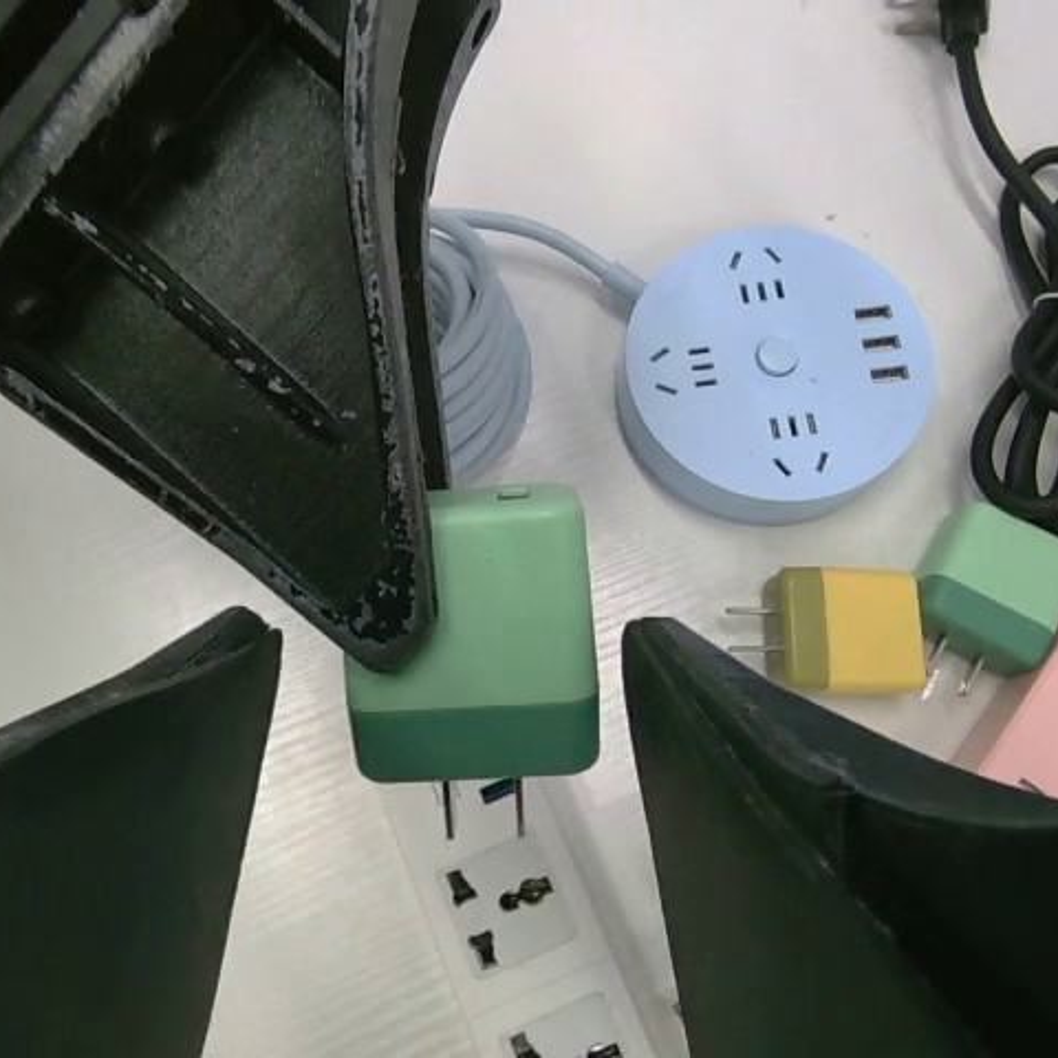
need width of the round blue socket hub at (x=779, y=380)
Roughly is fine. Approx. 112 mm
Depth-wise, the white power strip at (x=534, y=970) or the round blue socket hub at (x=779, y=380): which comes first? The white power strip
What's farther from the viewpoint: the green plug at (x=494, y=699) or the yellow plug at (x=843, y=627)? The yellow plug
